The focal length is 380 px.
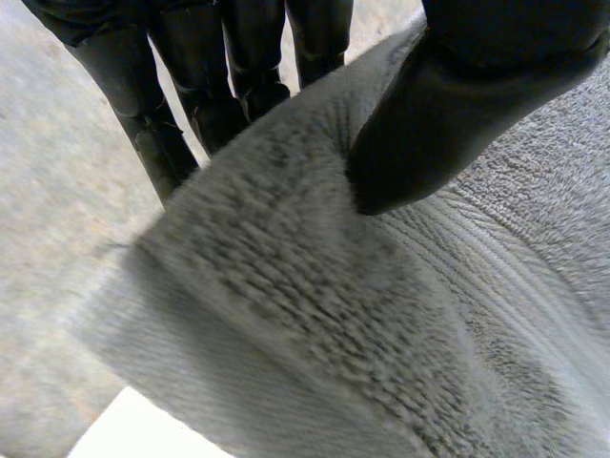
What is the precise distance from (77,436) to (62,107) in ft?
1.553

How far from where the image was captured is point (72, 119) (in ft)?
1.735

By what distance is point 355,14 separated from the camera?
78.2cm

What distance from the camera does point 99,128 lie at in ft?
1.793

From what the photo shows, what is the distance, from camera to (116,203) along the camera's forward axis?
56.1cm

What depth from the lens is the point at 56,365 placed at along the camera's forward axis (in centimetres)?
52.5

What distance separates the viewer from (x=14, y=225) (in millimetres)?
498

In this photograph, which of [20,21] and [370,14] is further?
[370,14]

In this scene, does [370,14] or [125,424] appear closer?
[125,424]

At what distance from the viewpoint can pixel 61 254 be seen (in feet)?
1.725

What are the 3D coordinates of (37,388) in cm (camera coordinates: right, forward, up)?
(-37.3, 51.5, -21.8)

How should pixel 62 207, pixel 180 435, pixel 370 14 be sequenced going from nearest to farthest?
pixel 180 435, pixel 62 207, pixel 370 14

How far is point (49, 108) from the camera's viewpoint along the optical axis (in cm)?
51.4

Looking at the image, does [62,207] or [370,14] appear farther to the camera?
[370,14]

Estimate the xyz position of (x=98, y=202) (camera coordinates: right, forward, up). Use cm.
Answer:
(-30.5, 54.8, 4.3)

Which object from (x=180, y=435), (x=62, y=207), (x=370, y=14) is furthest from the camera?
(x=370, y=14)

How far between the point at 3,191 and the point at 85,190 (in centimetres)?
9.4

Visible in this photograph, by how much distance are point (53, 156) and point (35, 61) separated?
0.129 meters

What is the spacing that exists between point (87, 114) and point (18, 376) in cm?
37.6

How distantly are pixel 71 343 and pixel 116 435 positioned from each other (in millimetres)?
146

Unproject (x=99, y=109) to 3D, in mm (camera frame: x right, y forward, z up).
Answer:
(-304, 546, 181)

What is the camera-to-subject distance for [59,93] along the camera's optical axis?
1.707ft

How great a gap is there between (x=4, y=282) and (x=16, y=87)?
26.2 cm
